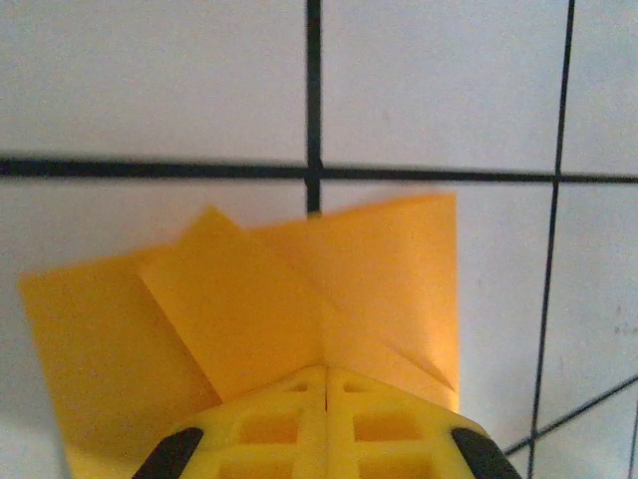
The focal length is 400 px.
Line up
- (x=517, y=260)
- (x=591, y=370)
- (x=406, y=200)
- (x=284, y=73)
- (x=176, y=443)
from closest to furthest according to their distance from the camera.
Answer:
(x=176, y=443) → (x=284, y=73) → (x=406, y=200) → (x=517, y=260) → (x=591, y=370)

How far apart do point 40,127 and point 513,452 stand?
0.571ft

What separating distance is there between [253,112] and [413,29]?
0.048 m

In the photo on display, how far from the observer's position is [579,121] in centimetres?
14.1

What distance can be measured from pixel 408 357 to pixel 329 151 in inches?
2.33

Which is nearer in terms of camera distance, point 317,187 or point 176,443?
point 176,443

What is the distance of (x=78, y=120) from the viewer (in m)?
0.063

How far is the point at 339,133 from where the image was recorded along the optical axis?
8.9 cm

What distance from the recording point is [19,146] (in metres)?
0.060

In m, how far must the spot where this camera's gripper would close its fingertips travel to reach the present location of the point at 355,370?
0.009

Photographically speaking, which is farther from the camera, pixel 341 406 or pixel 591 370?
pixel 591 370

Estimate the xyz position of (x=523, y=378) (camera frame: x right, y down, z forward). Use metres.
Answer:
(0.076, 0.050, 0.143)

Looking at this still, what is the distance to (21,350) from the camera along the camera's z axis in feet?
0.207

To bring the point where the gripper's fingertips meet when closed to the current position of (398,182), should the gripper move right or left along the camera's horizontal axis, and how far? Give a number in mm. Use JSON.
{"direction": "right", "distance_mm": 19}

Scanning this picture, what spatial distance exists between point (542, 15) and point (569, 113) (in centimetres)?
3.5

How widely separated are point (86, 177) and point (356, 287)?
2.36 inches

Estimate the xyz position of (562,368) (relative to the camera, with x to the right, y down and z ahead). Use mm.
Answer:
(99, 51, 158)

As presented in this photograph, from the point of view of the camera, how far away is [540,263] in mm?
139

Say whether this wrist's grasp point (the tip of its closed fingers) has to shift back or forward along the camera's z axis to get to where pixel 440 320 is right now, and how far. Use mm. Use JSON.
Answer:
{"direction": "forward", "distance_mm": 18}

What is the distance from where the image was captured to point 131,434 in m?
0.075

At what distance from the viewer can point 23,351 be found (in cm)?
6.3

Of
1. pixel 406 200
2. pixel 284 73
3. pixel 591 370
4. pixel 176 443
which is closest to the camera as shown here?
pixel 176 443

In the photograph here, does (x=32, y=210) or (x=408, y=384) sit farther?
(x=408, y=384)

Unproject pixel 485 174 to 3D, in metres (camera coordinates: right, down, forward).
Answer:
(0.050, -0.020, 0.117)

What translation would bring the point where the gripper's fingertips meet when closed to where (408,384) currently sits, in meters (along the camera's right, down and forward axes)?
(0.024, 0.005, 0.014)

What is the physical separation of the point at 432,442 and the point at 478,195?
0.256 ft

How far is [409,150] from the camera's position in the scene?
100 mm
